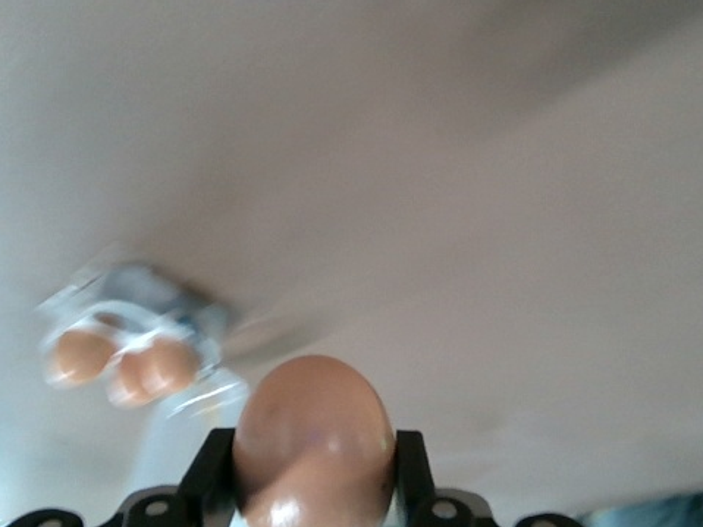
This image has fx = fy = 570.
- The box seen at (132, 339) is how far from the camera in centimeters?
- The box seen at (132, 339) appears at a camera distance of 41.2 cm.
- The point at (574, 402) or the point at (529, 242): which one is nearer the camera?
- Depth-wise, of the point at (574, 402) and the point at (529, 242), the nearer is the point at (529, 242).
- Give the depth of the point at (137, 80) relative to the camera. Answer in centimeters.
- The point at (137, 80) is at a depth of 26.0 cm.
- Judging by depth only, is the egg seen at (313, 463) nearer to the viewer than the point at (671, 91)?
- yes
- Work out how far the point at (391, 398) is from the camera's viewpoint. Answer in centimeters.
- Seen from the camera, the point at (391, 398) lies at a depth of 53.0 cm.
- How far is the point at (270, 143) from me, looking through this camera in centimeters?
- The camera is separated from the point at (270, 143) by 28.5 cm.
- What's the camera depth reading for the point at (639, 325) in centimeters?
- From the lens, the point at (639, 325) is about 39.5 cm away.
